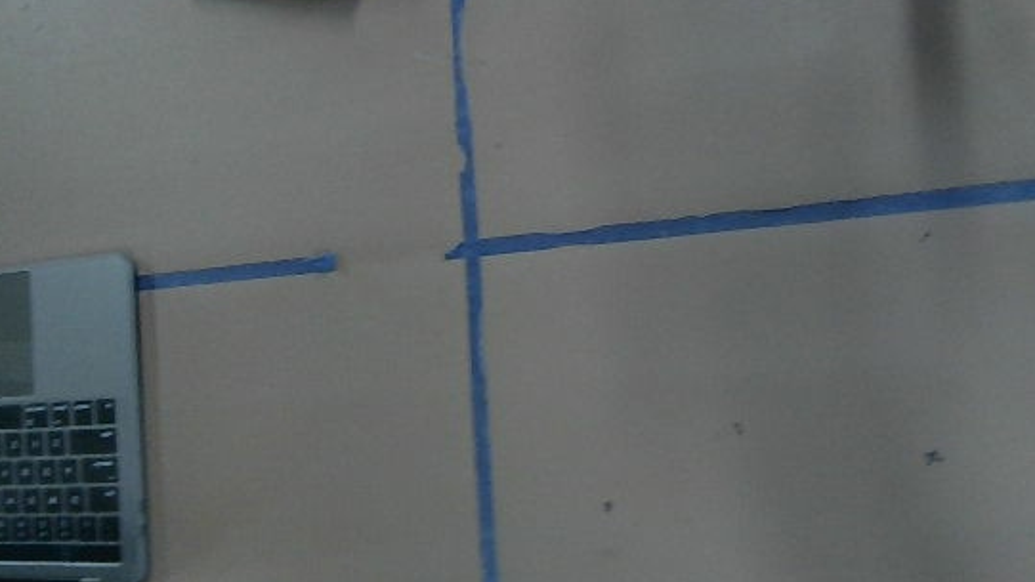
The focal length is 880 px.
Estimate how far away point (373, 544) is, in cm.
51.2
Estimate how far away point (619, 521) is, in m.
0.47
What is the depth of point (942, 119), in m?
0.43
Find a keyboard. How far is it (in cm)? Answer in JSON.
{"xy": [52, 453], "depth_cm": 57.9}
